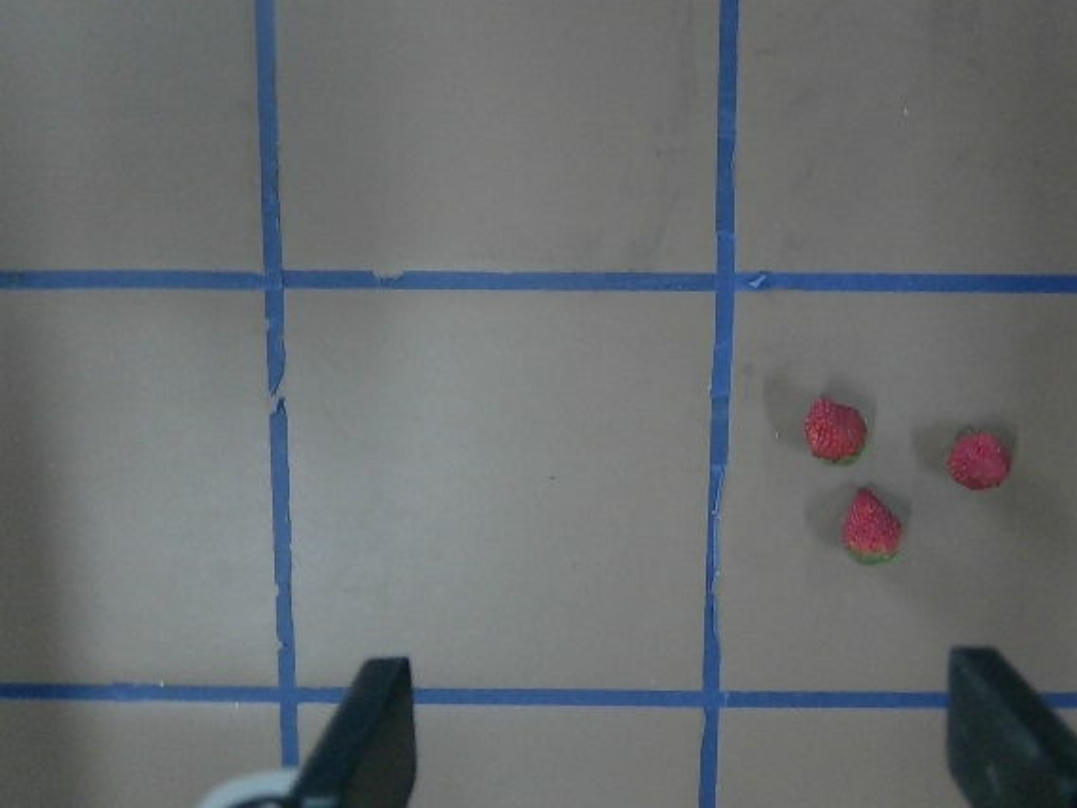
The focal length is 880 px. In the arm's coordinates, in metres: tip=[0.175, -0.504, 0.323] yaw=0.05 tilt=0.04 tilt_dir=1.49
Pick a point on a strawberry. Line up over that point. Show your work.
Strawberry: at (873, 532)
Spot straight below the gripper: (633, 425)
Gap right in the image ≈ 0.125 m
Gap up in the image ≈ -0.057 m
Image right, in the arm's axes = (cos(yaw), sin(yaw)) = (cos(0.05), sin(0.05)) = (0.999, 0.050)
Image up, in the arm's axes = (-sin(yaw), cos(yaw)) = (-0.050, 0.999)
Move = gap right * image right + gap up * image up = 0.125 * (0.999, 0.050) + (-0.057) * (-0.050, 0.999) = (0.128, -0.051) m
New position = tip + move = (0.175, -0.504) + (0.128, -0.051) = (0.303, -0.555) m
Length of the move = sqrt(0.128^2 + (-0.051)^2) = 0.138 m
Already lined up (within 0.02 m)? 0.138 >= 0.02, so no
